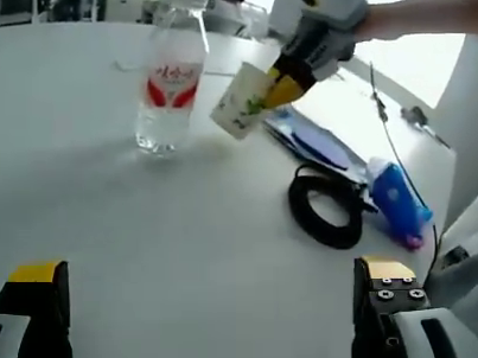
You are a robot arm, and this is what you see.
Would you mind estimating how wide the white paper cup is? 2 inches.
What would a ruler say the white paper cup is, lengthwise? 3 inches.
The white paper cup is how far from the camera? 11 inches.
